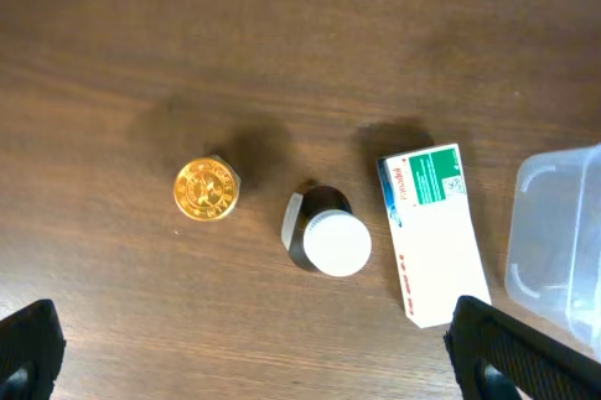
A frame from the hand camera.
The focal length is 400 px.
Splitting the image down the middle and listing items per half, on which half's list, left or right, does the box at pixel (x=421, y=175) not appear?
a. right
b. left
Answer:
b.
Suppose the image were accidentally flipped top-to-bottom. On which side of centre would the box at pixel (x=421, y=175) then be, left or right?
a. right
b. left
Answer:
a.
